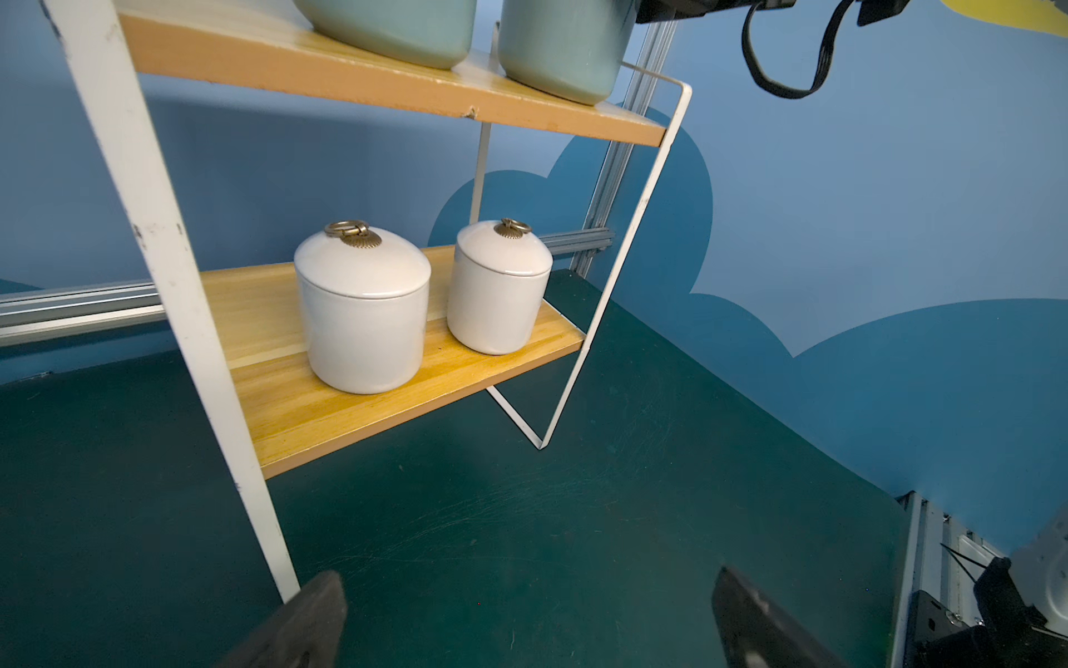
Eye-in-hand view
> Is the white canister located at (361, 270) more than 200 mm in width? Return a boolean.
False
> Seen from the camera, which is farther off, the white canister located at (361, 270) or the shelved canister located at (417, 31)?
The white canister
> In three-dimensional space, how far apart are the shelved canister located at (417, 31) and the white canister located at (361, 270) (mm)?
103 mm
